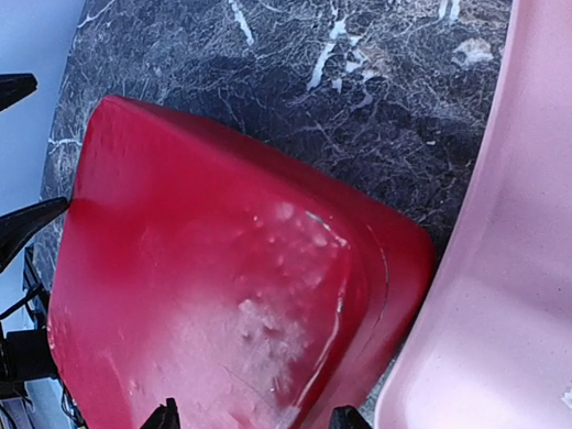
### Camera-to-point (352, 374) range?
It's 105 mm away.

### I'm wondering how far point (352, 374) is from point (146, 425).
Somewhere around 61 mm.

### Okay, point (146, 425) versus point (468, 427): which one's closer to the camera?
Going with point (146, 425).

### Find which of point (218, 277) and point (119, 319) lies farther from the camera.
Point (119, 319), I'd say.

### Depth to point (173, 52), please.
It's 252 mm away.

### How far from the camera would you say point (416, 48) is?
I'd say 142 mm.

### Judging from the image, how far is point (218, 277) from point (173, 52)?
Best guess: 208 mm.

